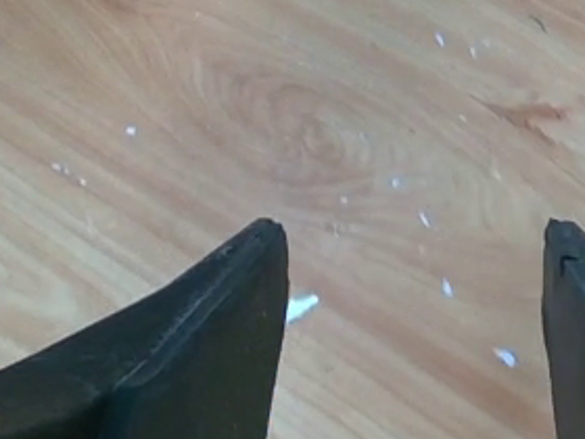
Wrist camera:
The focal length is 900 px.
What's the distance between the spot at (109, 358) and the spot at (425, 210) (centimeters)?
18.1 centimeters
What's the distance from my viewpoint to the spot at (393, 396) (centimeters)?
26.7 centimeters
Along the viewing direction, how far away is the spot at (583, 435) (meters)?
0.104 meters
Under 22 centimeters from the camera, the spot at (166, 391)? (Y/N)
Y
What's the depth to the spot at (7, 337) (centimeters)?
29.7 centimeters
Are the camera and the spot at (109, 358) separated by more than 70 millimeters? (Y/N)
Y
